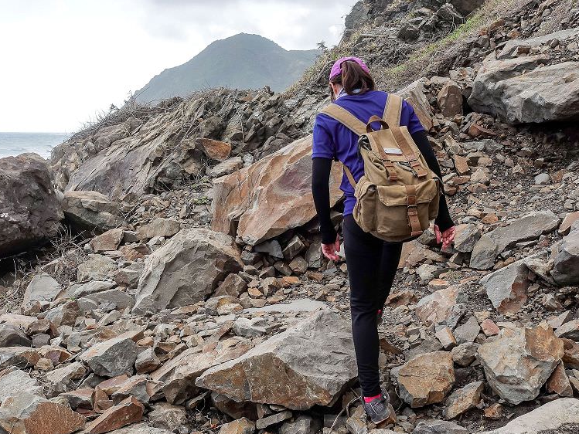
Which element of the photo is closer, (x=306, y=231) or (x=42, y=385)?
(x=42, y=385)

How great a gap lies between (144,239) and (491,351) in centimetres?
485

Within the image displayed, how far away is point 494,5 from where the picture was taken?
9813 mm

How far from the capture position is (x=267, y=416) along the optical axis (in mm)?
2846

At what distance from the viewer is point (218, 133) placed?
28.9ft

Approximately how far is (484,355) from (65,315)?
3423 mm

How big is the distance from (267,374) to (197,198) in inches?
189

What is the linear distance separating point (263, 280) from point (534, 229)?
231 centimetres

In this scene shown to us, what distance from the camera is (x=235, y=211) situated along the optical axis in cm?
587

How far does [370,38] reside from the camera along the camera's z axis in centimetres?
1191

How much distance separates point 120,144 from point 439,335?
826 centimetres

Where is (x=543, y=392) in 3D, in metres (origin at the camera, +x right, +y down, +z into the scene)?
(1.25, 0.87, 2.63)

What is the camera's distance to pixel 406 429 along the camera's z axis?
2.64m

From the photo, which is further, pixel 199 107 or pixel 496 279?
pixel 199 107

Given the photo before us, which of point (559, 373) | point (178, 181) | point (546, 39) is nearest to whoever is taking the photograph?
point (559, 373)

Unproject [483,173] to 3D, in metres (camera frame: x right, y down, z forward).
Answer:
(1.99, -0.45, 5.51)

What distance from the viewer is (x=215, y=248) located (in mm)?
4918

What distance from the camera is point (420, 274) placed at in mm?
4372

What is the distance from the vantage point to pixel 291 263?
513cm

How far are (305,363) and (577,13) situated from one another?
646 cm

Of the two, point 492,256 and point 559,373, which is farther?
point 492,256

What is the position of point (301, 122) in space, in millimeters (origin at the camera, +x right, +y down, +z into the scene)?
(195, -1541, 8621)

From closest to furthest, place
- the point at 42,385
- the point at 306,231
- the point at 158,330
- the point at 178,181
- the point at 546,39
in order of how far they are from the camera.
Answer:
the point at 42,385 → the point at 158,330 → the point at 306,231 → the point at 546,39 → the point at 178,181
